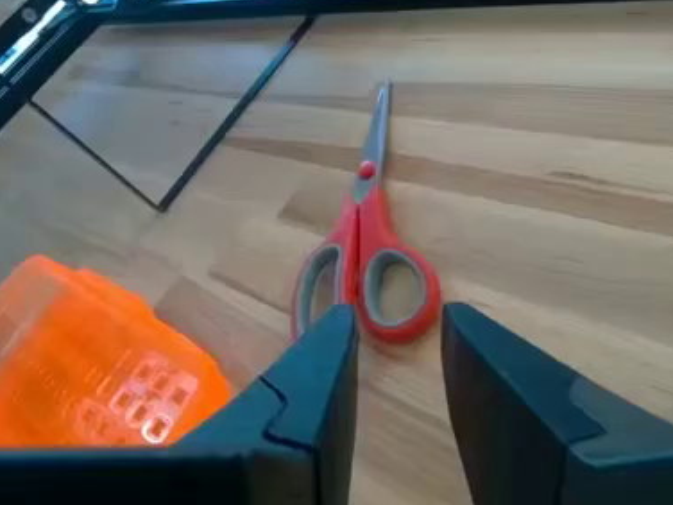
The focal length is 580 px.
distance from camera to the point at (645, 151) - 25 centimeters
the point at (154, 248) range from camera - 39 centimeters
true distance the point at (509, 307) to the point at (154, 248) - 24 centimeters
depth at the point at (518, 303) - 24 centimeters
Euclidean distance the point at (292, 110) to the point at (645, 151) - 23 centimeters
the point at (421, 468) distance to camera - 22 centimeters
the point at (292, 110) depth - 40 centimeters
